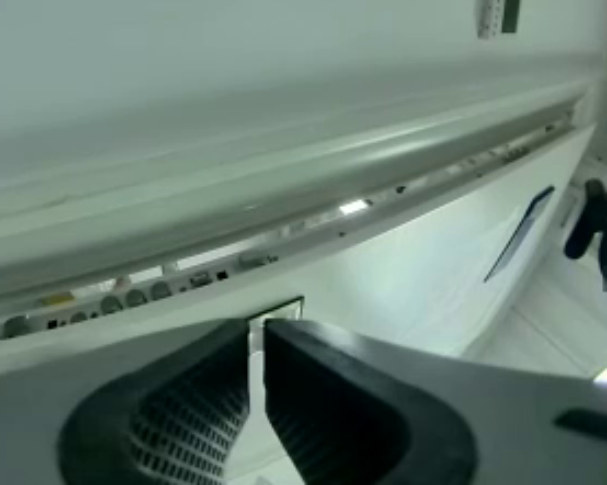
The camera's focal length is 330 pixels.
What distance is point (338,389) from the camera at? Around 8.4 cm.
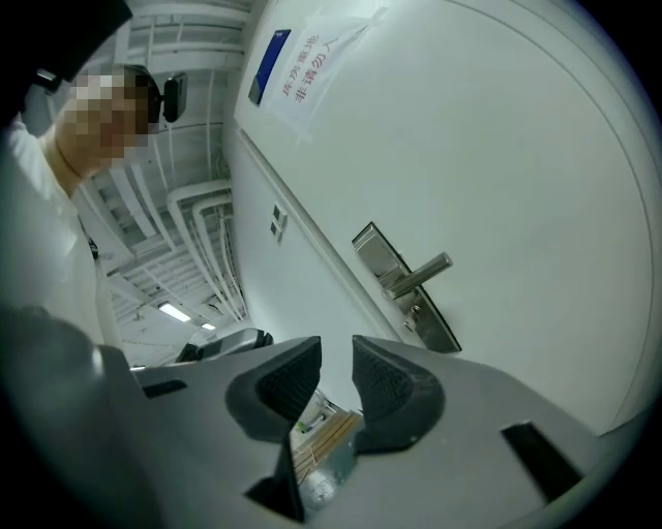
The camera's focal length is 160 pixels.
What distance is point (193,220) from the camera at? Around 110.4 cm.
